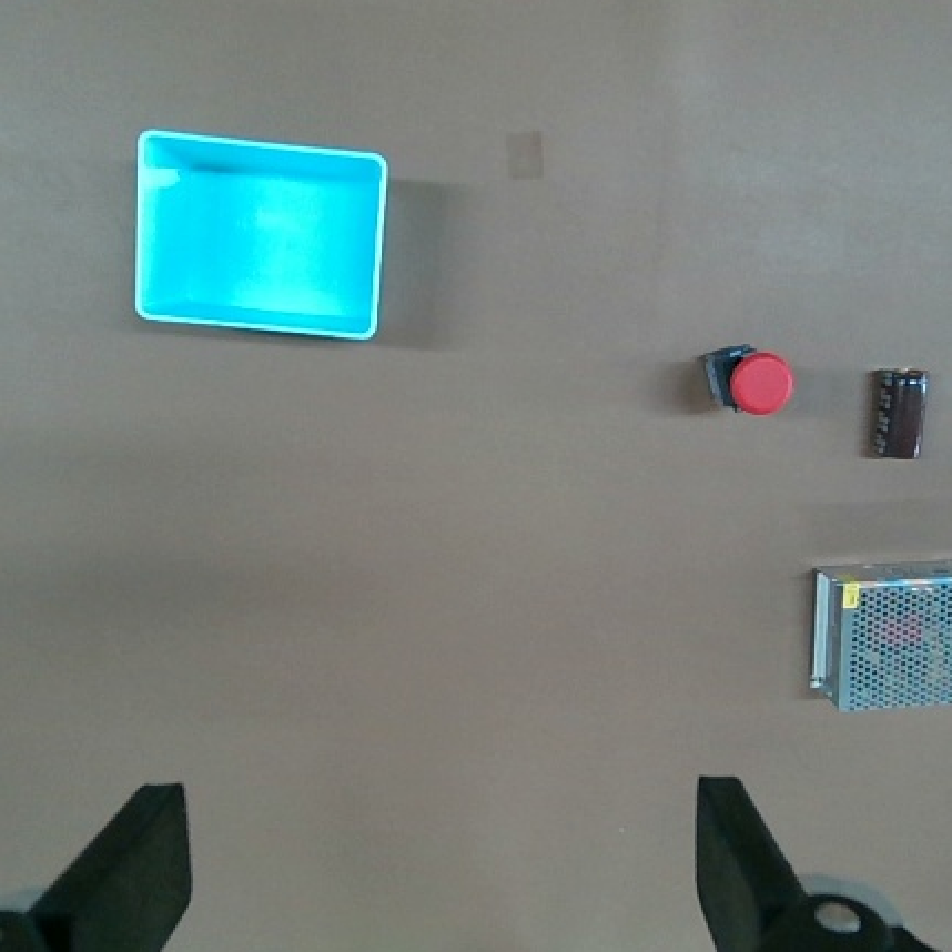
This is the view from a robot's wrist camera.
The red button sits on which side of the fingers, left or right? Right.
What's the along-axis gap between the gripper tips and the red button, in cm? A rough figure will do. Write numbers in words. Thirty-seven centimetres.
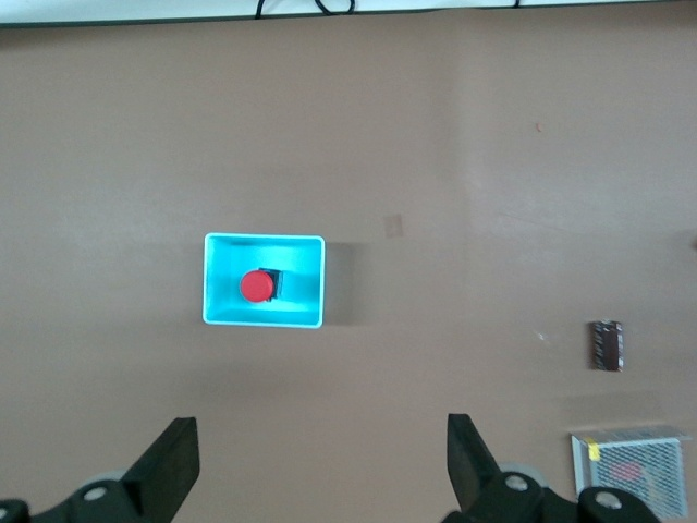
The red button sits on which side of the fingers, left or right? Left.
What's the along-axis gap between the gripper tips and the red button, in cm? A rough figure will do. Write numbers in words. Thirty-three centimetres.
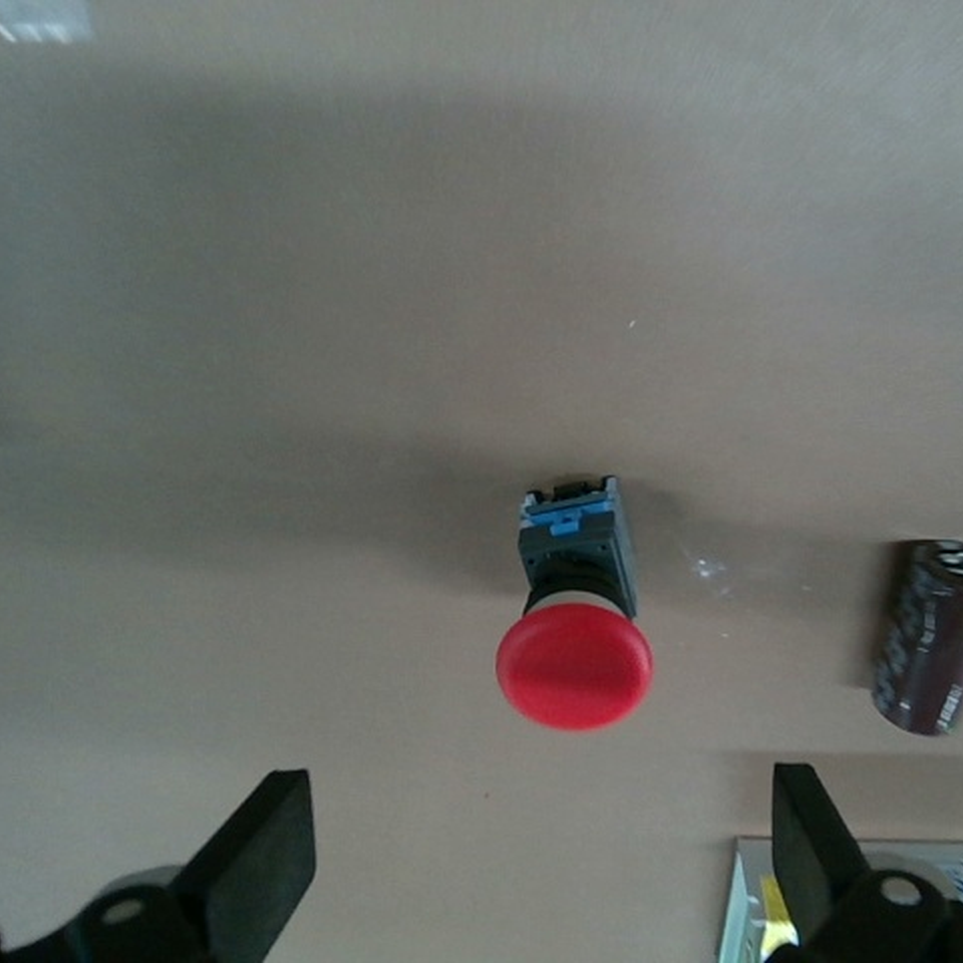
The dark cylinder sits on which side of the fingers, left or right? Right.
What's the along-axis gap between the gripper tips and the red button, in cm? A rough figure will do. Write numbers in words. Three centimetres.
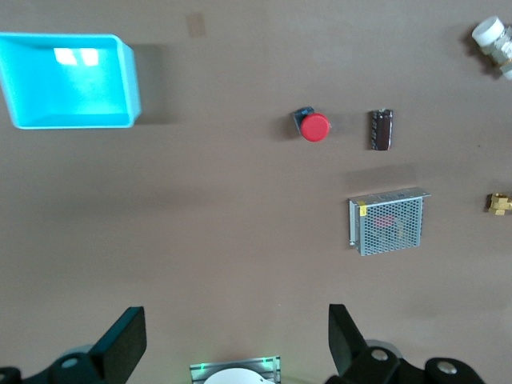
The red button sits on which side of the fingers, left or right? Right.
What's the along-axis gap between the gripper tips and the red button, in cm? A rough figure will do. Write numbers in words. Twenty-six centimetres.
